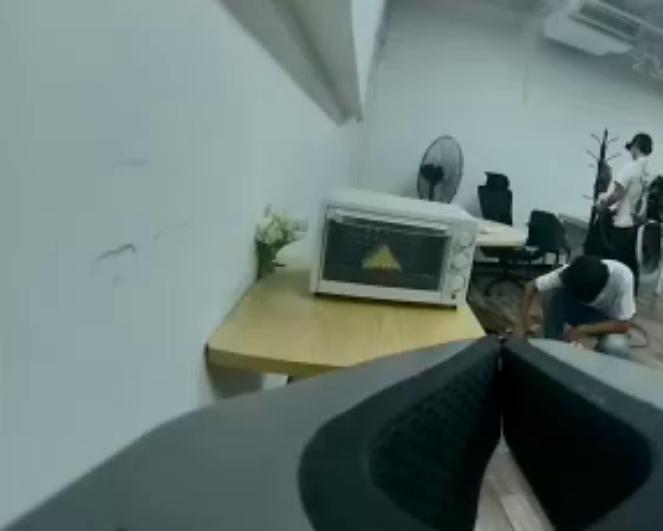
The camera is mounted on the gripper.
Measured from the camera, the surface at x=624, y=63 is 2.73 m away.
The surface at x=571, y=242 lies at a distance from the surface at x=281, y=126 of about 3.31 m.
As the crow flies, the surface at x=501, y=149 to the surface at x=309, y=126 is 2.65 m.
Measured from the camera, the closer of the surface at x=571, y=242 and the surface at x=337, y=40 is the surface at x=337, y=40.
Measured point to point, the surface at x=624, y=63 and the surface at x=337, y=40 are 4.23 m apart.
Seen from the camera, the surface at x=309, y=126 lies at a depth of 1.49 m.
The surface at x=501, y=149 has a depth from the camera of 3.27 m.
